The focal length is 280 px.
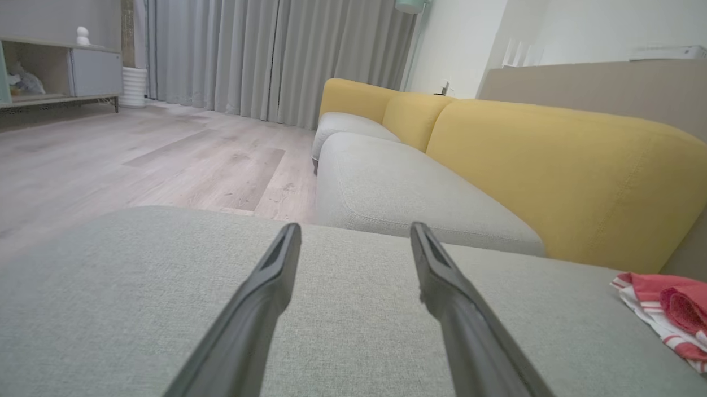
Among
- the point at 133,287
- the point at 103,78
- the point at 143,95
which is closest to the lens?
the point at 133,287

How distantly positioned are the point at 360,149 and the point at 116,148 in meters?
1.451

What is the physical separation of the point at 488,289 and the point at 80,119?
2.731 m

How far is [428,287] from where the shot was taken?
0.083m

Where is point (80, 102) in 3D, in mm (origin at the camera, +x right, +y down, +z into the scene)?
(-2342, -831, 2303)

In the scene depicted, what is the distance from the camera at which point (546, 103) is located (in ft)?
4.071

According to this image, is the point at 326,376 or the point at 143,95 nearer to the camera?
the point at 326,376

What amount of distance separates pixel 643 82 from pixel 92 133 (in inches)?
106.94

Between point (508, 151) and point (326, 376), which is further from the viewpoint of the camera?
point (508, 151)

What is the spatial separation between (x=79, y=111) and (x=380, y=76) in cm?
300.3

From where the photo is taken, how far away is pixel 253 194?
136.8cm

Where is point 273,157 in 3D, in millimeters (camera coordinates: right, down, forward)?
(-592, -302, 2066)

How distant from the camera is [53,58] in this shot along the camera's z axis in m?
1.728

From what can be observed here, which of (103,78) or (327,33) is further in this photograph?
(327,33)

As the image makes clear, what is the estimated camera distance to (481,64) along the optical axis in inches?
71.13

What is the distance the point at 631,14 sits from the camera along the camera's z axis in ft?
3.793

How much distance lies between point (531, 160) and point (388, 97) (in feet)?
6.888

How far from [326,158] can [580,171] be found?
2.847 feet

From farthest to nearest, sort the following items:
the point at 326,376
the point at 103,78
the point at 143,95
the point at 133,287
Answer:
the point at 143,95, the point at 103,78, the point at 133,287, the point at 326,376

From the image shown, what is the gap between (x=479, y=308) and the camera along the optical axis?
0.223 ft

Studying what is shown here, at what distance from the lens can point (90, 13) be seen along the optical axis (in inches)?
87.78

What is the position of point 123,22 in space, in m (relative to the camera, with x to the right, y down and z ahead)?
(-2.039, -1.573, 2.413)

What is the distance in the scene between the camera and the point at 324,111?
9.792 feet
